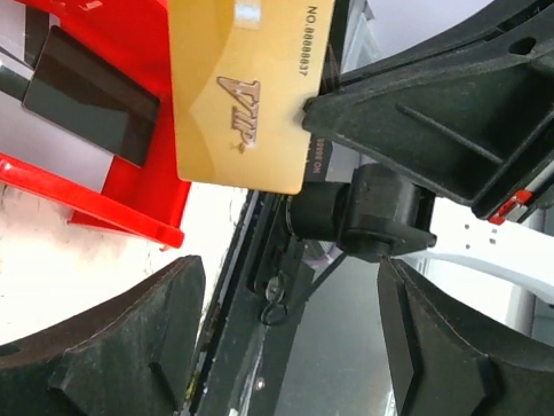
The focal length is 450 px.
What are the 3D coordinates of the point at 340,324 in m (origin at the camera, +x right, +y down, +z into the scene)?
(0.088, 0.160, 0.610)

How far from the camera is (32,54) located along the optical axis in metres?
0.254

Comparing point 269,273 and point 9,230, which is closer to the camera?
point 9,230

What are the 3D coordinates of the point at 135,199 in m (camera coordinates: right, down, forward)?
(-0.095, -0.005, 0.310)

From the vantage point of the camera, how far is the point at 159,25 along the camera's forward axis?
0.247 meters

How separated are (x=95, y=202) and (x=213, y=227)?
184mm

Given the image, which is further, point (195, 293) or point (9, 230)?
point (9, 230)

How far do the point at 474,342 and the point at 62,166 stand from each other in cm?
25.7

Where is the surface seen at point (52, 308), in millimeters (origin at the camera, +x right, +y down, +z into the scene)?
(-135, 61, 279)

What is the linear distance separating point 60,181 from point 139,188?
0.382 ft

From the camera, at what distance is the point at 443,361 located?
7.8cm

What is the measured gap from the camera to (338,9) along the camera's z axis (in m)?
0.151

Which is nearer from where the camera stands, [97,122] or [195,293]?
[195,293]

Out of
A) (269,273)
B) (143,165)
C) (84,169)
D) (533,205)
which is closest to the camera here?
(533,205)

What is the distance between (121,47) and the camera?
0.921ft

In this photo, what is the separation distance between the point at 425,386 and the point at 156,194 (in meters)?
0.245

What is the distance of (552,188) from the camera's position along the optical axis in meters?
0.166

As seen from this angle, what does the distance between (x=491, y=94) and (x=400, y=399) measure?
0.370ft

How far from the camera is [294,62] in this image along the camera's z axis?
0.524 ft

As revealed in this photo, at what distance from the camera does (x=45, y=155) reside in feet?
0.862

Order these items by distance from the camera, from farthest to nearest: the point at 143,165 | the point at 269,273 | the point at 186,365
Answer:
the point at 269,273 → the point at 143,165 → the point at 186,365

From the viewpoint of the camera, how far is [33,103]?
254 mm

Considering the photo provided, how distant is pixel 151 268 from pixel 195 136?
18.3cm
